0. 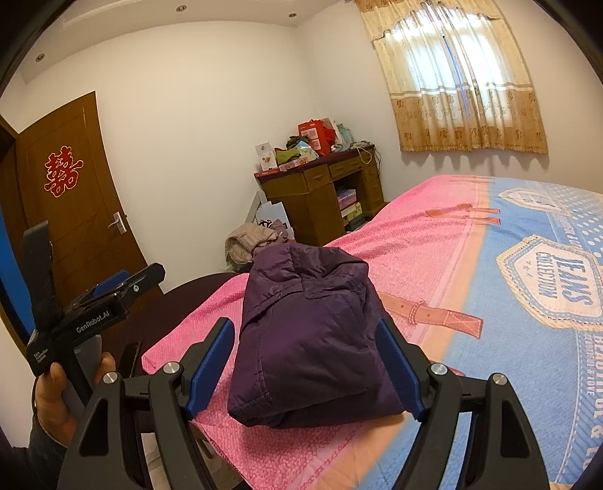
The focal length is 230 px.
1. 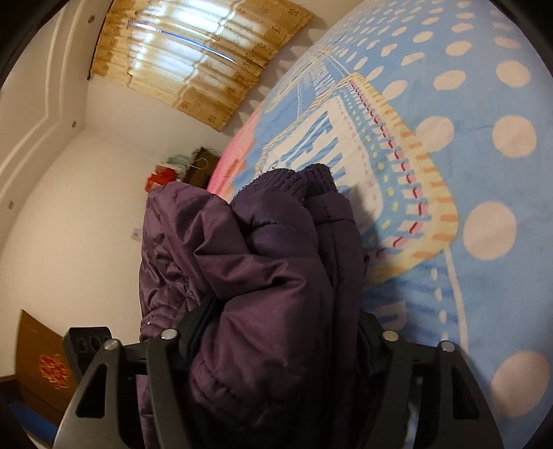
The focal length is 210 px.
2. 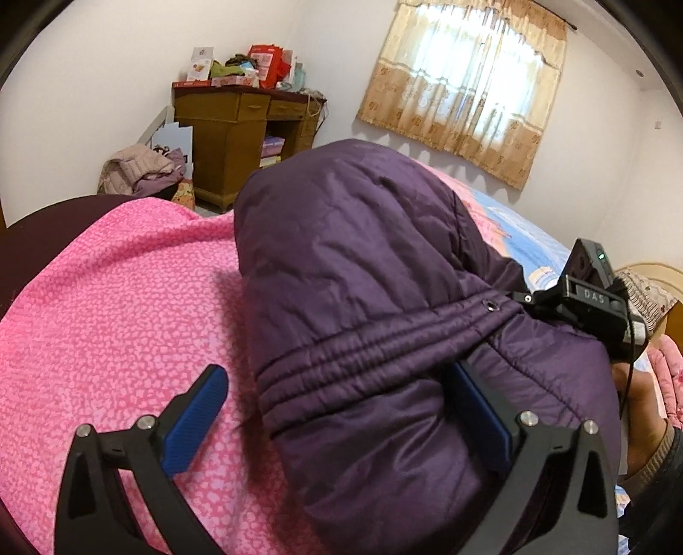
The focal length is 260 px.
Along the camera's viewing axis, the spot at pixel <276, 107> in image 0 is 1843 mm out.
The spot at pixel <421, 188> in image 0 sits 970 mm from the camera.
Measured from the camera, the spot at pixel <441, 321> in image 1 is 68 mm away.
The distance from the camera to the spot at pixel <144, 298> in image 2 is 139 mm.
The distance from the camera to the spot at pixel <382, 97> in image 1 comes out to 155 mm.
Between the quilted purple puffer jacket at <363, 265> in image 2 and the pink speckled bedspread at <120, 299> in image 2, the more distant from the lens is the pink speckled bedspread.
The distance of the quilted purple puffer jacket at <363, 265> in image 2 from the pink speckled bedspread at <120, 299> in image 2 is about 156 mm.
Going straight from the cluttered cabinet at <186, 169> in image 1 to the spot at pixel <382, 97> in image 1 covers 2133 mm.
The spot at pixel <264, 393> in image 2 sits 89 mm from the camera.
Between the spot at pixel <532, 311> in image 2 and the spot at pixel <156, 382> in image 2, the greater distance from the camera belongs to the spot at pixel <532, 311> in image 2.
